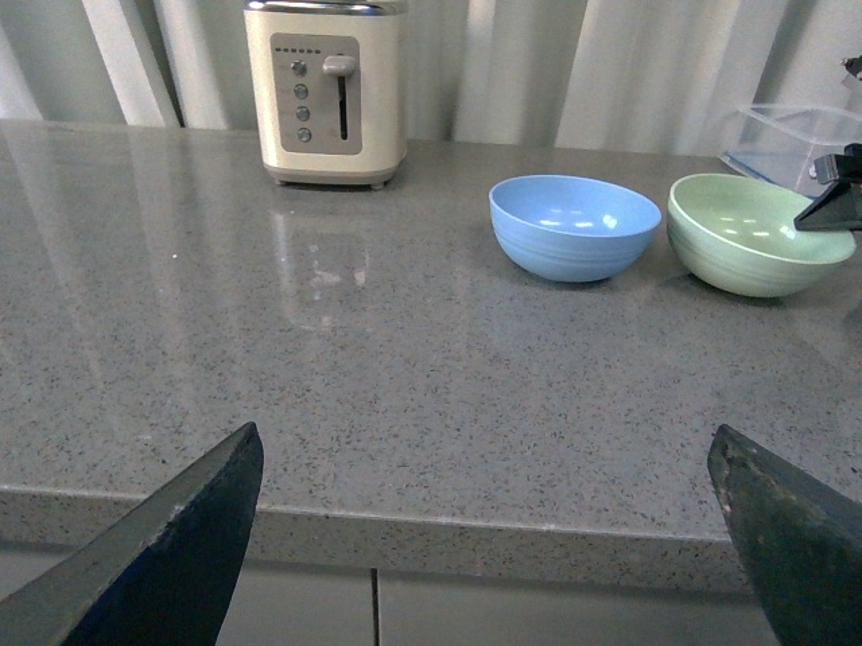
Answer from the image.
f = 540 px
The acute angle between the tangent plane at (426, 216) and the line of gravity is 90 deg.
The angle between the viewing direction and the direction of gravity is 58 deg.
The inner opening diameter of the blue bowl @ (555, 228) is 12 centimeters.
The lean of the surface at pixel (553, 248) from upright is 17 deg.
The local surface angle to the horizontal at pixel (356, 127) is 90 deg.
